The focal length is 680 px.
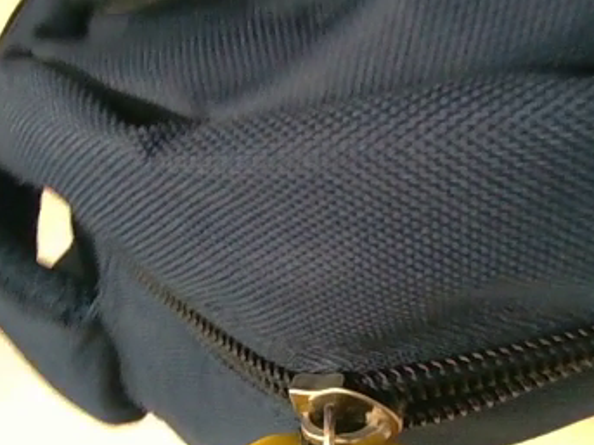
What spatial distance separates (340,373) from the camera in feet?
0.281

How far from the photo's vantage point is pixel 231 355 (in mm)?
96

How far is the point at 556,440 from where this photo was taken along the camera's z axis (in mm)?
194

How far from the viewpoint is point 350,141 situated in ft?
0.239

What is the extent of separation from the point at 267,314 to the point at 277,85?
0.092ft

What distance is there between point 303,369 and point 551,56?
0.158 ft

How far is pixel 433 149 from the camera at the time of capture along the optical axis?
7.0cm

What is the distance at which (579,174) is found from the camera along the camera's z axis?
0.218 feet

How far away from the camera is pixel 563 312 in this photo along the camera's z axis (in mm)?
78

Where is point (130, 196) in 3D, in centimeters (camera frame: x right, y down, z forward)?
(-2.1, -0.3, 8.6)

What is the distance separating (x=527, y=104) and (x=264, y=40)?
0.033m

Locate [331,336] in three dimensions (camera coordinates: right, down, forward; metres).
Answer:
(0.004, 0.014, 0.084)

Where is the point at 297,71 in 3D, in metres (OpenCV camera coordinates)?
(0.000, -0.018, 0.080)

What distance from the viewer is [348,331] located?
83 mm

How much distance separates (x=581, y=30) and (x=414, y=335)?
3.9cm

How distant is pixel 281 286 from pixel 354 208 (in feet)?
0.048

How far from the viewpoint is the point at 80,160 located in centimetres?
8.9
